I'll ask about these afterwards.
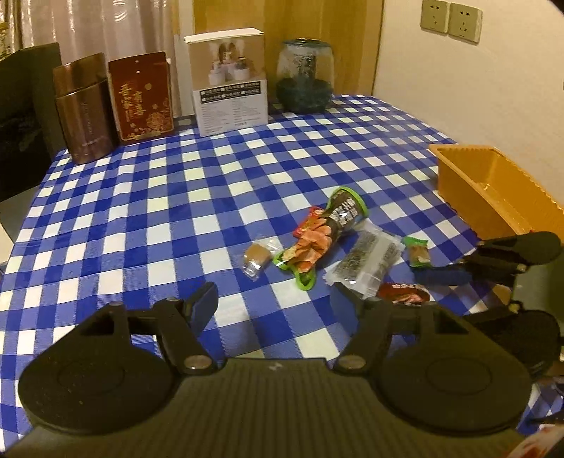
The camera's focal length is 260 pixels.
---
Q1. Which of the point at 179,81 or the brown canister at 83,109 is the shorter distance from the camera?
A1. brown canister at 83,109

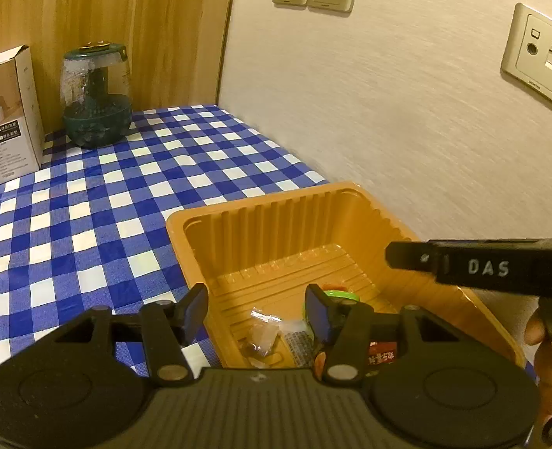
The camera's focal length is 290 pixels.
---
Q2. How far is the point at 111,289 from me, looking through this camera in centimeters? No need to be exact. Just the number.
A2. 23

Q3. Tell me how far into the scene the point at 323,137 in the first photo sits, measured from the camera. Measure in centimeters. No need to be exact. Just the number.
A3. 45

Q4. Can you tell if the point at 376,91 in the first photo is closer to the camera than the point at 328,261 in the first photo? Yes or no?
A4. no

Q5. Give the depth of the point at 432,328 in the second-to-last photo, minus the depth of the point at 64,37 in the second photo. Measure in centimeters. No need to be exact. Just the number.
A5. -25

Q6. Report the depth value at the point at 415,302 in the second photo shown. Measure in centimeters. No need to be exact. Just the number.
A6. 25

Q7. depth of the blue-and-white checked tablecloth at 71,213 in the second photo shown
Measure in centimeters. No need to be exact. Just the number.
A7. 28

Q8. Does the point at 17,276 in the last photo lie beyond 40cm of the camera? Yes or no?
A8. no

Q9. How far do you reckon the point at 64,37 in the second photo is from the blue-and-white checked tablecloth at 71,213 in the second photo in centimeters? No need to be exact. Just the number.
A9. 33

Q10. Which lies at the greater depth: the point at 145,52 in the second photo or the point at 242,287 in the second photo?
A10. point at 145,52 in the second photo

